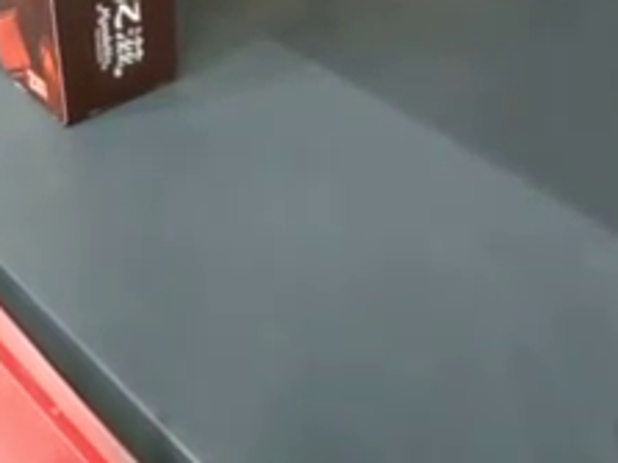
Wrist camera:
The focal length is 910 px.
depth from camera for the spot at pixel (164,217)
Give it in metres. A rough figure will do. 0.26 m
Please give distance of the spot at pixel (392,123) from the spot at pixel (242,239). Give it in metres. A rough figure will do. 0.07 m
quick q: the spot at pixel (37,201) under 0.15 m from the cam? no
